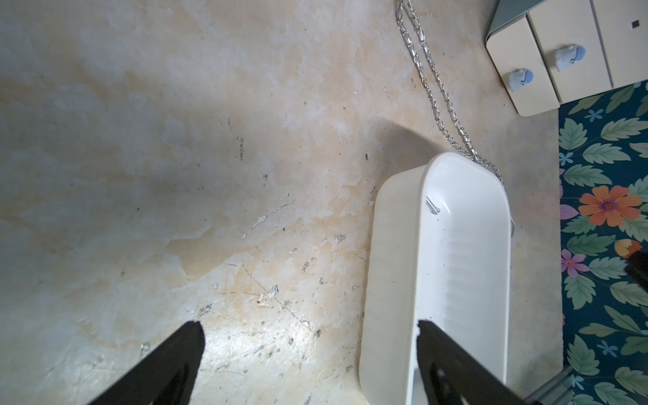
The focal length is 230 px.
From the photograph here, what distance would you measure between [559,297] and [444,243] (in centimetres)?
45.8

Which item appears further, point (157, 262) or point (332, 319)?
point (332, 319)

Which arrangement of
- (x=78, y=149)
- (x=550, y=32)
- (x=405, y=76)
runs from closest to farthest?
(x=78, y=149), (x=405, y=76), (x=550, y=32)

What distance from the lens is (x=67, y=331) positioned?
12.3cm

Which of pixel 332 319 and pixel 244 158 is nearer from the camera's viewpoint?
pixel 244 158

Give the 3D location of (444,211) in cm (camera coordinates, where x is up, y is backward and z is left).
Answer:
(-1.0, -29.9, -17.2)

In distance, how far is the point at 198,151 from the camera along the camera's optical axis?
15.9 cm

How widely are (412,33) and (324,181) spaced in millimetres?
228

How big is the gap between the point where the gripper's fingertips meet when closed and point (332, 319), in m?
0.124

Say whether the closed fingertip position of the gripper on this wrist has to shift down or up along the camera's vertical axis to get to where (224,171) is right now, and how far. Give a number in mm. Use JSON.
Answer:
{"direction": "up", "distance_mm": 72}

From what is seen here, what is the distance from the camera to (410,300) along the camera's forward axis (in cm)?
16.9

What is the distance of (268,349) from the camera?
17.7 cm

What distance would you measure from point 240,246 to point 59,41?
151mm

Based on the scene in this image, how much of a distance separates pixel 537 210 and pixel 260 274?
58.3 cm

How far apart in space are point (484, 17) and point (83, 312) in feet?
1.982

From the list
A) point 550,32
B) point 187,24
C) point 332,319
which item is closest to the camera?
point 187,24

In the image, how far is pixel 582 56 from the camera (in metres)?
0.324

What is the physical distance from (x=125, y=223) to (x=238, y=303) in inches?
3.45

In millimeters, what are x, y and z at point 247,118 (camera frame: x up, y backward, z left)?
(62, -176, 52)

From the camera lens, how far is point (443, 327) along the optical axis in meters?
0.285

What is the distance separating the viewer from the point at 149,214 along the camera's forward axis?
0.143m

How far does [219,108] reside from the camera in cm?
16.7

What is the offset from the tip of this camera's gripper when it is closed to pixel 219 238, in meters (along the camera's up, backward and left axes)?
(0.027, -0.068, 0.069)

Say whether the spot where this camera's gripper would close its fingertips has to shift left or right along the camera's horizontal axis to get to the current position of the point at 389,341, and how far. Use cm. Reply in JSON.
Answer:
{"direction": "right", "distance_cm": 6.1}

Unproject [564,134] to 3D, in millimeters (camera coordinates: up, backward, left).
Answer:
(163, -569, -630)

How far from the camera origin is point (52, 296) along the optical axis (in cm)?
12.1
